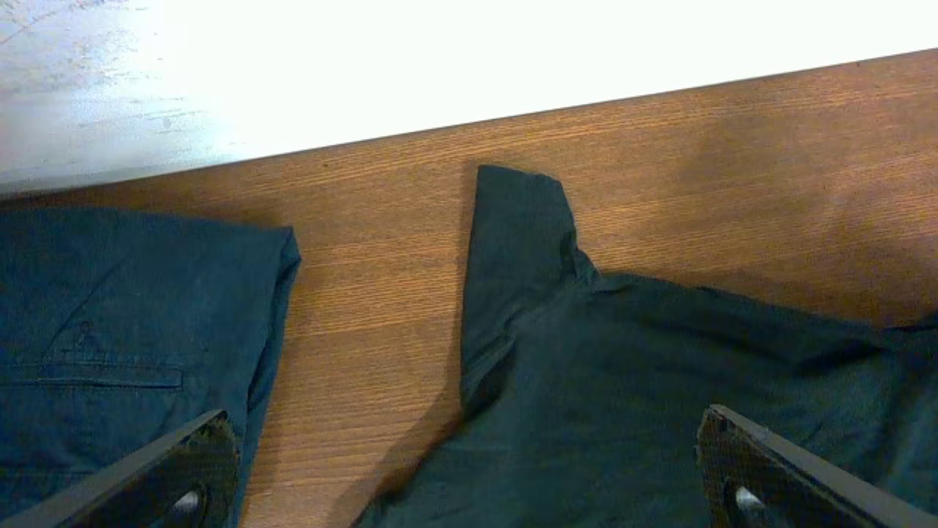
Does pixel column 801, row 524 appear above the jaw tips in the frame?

No.

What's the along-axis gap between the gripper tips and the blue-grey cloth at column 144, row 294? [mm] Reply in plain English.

The forward distance from the fingertips along the approach axis to the blue-grey cloth at column 144, row 294 is 204 millimeters.

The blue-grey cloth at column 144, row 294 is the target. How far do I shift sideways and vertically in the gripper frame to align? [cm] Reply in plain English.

The alignment correction needed for the blue-grey cloth at column 144, row 294 in the gripper's frame is 21.8 centimeters left and 8.4 centimeters down.

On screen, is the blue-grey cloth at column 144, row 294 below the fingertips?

No.

